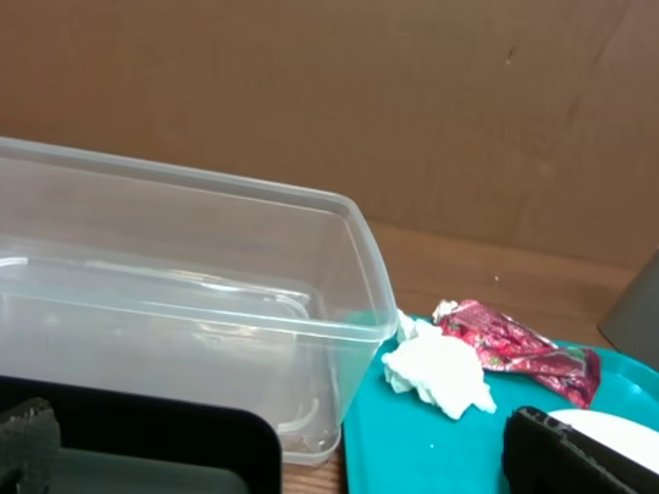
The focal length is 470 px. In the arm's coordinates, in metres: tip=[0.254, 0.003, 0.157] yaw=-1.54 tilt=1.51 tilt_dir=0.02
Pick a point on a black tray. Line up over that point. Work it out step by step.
Black tray: at (183, 454)
Spot straight below the gripper: below the picture
Offset right in the picture ≈ -0.025 m
Offset up in the picture ≈ 0.109 m
Picture right, in the arm's axes = (cos(yaw), sin(yaw)) = (cos(-1.54), sin(-1.54)) = (0.031, -1.000)
Picture up, in the arm's axes = (-sin(yaw), cos(yaw)) = (1.000, 0.031)
Move = offset right * picture right + offset up * picture up = -0.025 * (0.031, -1.000) + 0.109 * (1.000, 0.031) = (0.108, 0.028) m
Goal = tip + move = (0.254, 0.003) + (0.108, 0.028) = (0.362, 0.031) m
Distance to move = sqrt(0.108^2 + 0.028^2) = 0.112 m
Lined up already (within 0.02 m)? 0.112 >= 0.02, so no
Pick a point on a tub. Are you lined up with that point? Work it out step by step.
Tub: at (111, 274)
Spot straight below the gripper: below the picture
Offset right in the picture ≈ -0.119 m
Offset up in the picture ≈ 0.281 m
Picture right, in the arm's axes = (cos(yaw), sin(yaw)) = (cos(-1.54), sin(-1.54)) = (0.031, -1.000)
Picture up, in the arm's axes = (-sin(yaw), cos(yaw)) = (1.000, 0.031)
Move = offset right * picture right + offset up * picture up = -0.119 * (0.031, -1.000) + 0.281 * (1.000, 0.031) = (0.277, 0.128) m
Goal = tip + move = (0.254, 0.003) + (0.277, 0.128) = (0.531, 0.131) m
Distance to move = sqrt(0.277^2 + 0.128^2) = 0.305 m
Lined up (within 0.02 m)? 0.305 >= 0.02, so no
